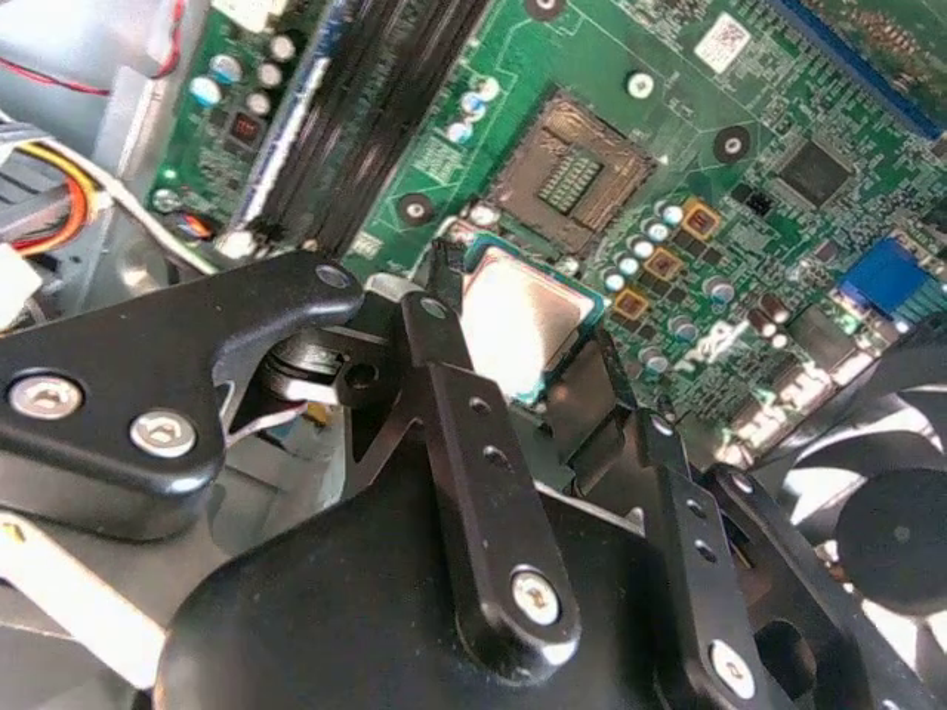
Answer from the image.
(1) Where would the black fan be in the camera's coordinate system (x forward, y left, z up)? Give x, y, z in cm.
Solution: [14.7, -10.6, -4.1]
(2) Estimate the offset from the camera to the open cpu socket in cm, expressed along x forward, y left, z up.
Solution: [19.1, -3.3, 6.0]
